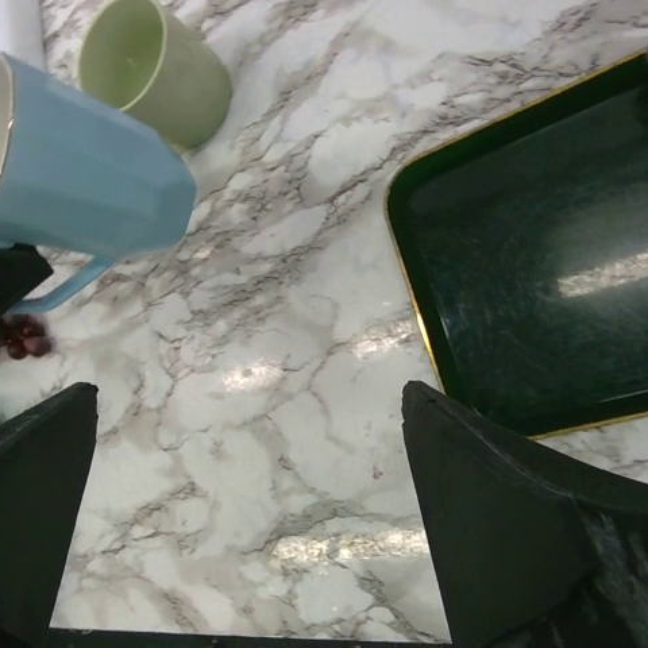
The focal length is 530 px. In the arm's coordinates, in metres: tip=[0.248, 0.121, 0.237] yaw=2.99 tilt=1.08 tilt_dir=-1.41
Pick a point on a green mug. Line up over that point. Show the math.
Green mug: pixel (158, 68)
Going straight down, the gripper lands at: (435, 391)
Error right in the picture ≈ -0.148 m
Error up in the picture ≈ 0.219 m
Picture right, in the arm's axes = (cos(yaw), sin(yaw)) = (cos(2.99), sin(2.99)) = (-0.989, 0.151)
Picture up, in the arm's axes = (-sin(yaw), cos(yaw)) = (-0.151, -0.989)
Move = error right * picture right + error up * picture up = -0.148 * (-0.989, 0.151) + 0.219 * (-0.151, -0.989) = (0.113, -0.239) m
Target = tip + move = (0.248, 0.121) + (0.113, -0.239) = (0.361, -0.118) m
Distance to move = sqrt(0.113^2 + (-0.239)^2) = 0.264 m
Already lined up (within 0.02 m)? 0.264 >= 0.02, so no
